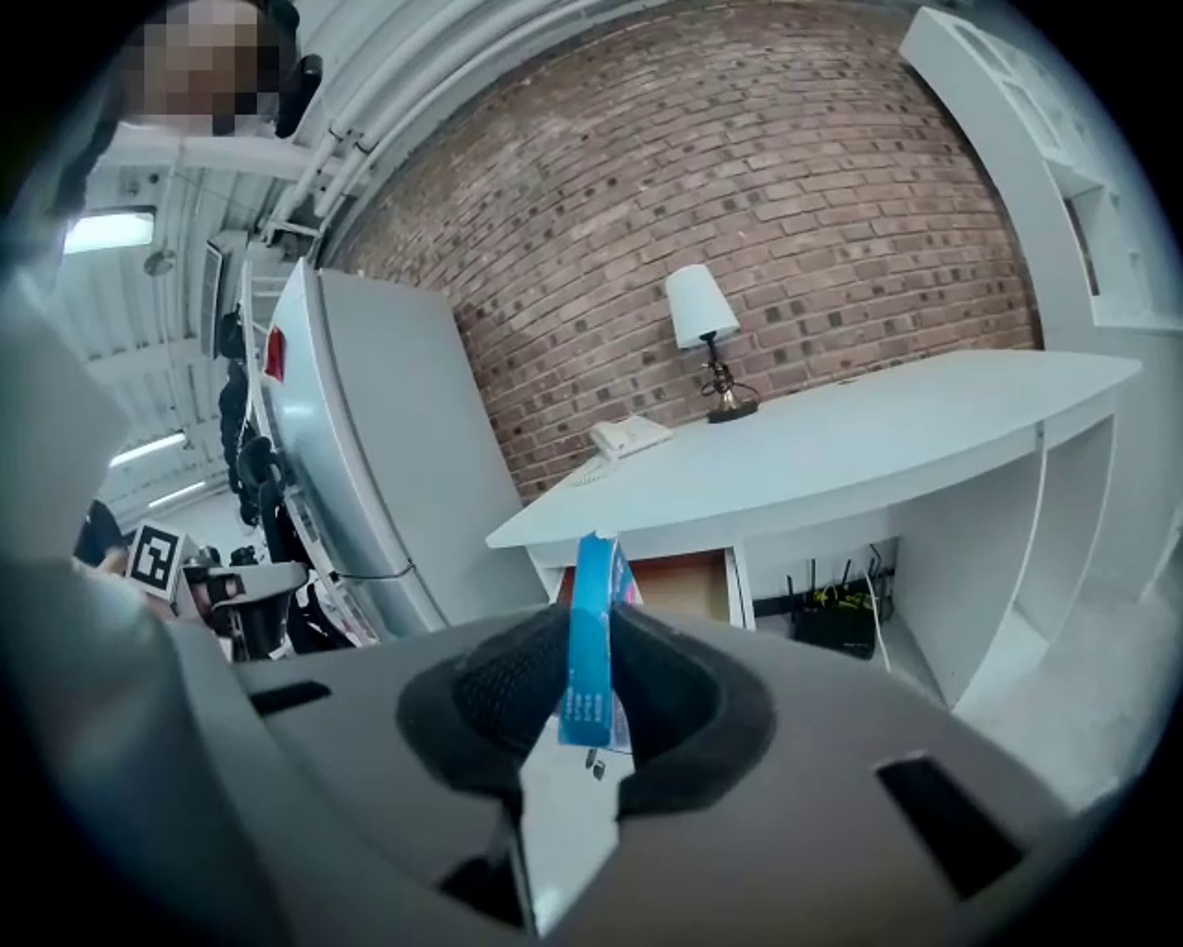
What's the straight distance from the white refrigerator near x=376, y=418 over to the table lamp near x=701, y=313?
around 32 in
